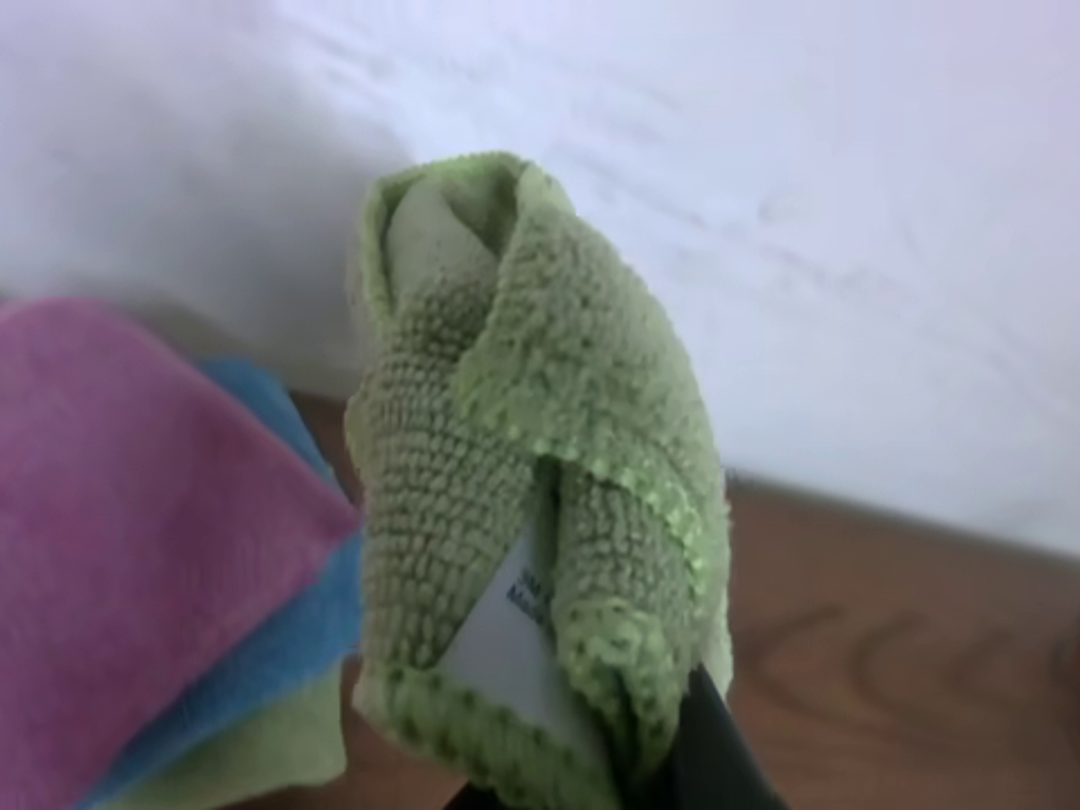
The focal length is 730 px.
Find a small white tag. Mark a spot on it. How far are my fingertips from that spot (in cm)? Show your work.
Where the fingertips would meet: at (610, 665), depth: about 9.5 cm
Small white tag: at (500, 660), depth: about 6.7 cm
Forward = object depth - fingertip depth = 6.7 - 9.5 = -2.8 cm
Right of the fingertips: about -1.0 cm
Down from the fingertips: about -1.0 cm
Distance = sqrt(forward^2 + right^2 + down^2) = sqrt((-2.8)^2 + (-1.0)^2 + (-1.0)^2) = 3.1 cm
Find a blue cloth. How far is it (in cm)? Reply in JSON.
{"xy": [304, 640], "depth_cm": 24.1}
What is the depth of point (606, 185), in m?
0.298
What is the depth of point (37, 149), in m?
0.264
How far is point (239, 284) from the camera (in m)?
0.327
